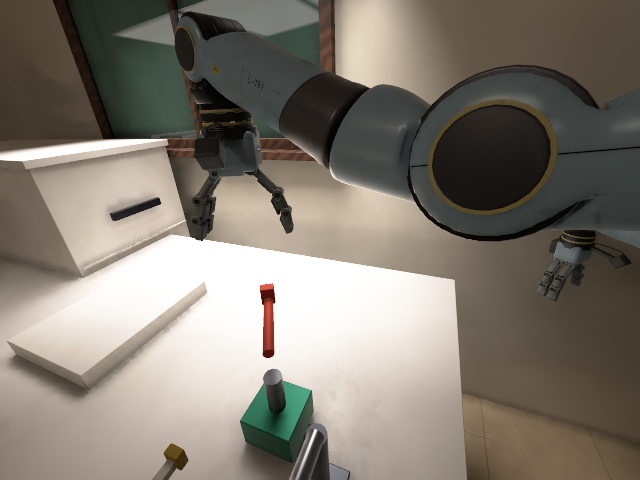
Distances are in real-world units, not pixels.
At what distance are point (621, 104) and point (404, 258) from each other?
1030 mm

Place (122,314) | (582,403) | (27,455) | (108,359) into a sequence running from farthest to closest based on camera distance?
(582,403) → (122,314) → (108,359) → (27,455)

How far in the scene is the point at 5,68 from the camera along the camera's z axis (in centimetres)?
152.2

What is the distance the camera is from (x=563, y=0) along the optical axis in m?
0.68

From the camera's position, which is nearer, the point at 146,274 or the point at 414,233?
the point at 146,274

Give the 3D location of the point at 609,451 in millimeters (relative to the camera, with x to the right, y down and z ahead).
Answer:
(1118, 817, 1071)

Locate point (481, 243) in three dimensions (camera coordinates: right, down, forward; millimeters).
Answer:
(575, 12, 986)

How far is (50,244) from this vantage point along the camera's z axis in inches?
37.62

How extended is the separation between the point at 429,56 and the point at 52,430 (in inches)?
48.84

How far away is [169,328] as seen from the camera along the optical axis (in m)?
0.73

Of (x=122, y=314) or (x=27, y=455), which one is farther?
(x=122, y=314)

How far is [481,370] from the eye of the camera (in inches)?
47.76

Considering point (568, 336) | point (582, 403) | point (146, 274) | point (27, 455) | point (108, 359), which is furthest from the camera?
point (582, 403)

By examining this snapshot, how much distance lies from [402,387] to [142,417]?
0.50 metres

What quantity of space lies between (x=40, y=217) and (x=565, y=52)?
1602 mm

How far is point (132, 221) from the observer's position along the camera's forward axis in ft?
3.65

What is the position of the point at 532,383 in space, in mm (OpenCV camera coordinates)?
(880, 594, 1148)

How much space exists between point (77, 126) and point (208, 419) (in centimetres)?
176.7

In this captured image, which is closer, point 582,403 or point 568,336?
point 568,336

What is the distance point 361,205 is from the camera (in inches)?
43.04

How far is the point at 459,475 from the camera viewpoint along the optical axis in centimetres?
41.8

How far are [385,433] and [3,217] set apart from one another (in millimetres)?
1422

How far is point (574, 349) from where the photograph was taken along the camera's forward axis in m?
1.02
